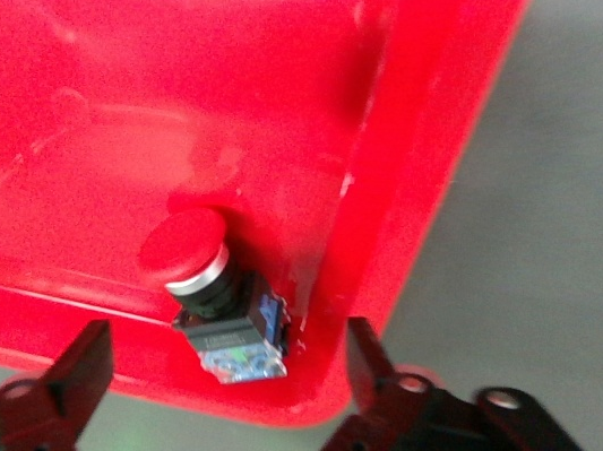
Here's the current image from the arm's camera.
Prompt: Is the red-capped button inside 2 cm of the manipulator's finger tips? Return a boolean.
Response: False

